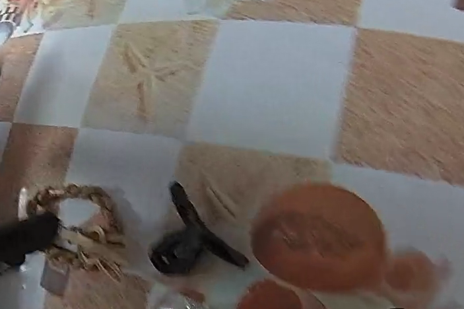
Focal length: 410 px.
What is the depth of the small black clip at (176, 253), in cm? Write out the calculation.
Actual span: about 2.6 cm
Edges: (158, 270), (206, 227)
Apparent span = sqrt((206 - 158)^2 + (270 - 227)^2) = 64 px
Depth = focal length * actual span / apparent span = 410 * 2.6 / 64 = 16.7 cm
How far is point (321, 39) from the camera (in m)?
0.169
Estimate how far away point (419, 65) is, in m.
0.157
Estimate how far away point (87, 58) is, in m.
0.201
